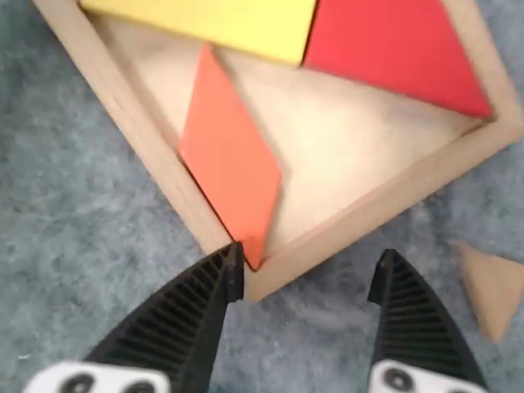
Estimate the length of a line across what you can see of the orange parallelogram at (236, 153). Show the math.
True size ~ 2.7 cm
Edges: (194, 178), (263, 138)
Size in the image = sqrt((263 - 194)**2 + (178 - 138)**2) = 80 px
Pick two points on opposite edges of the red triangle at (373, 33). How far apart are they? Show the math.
True size ~ 5.5 cm
Edges: (316, 17), (468, 62)
Size in the image = sqrt((468 - 316)**2 + (62 - 17)**2) = 159 px
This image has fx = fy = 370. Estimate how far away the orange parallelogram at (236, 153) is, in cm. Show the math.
Depth = focal length * true size / size in the image = 370 * 2.7 / 80 = 12.5 cm
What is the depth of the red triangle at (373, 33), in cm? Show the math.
Depth = focal length * true size / size in the image = 370 * 5.5 / 159 = 12.8 cm
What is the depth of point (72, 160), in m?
0.13
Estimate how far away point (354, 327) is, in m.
0.15
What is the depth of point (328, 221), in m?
0.14
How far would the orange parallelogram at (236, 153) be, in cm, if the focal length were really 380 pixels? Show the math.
Depth = focal length * true size / size in the image = 380 * 2.7 / 80 = 12.8 cm
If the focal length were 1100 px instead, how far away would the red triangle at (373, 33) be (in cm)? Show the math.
Depth = focal length * true size / size in the image = 1100 * 5.5 / 159 = 38.1 cm
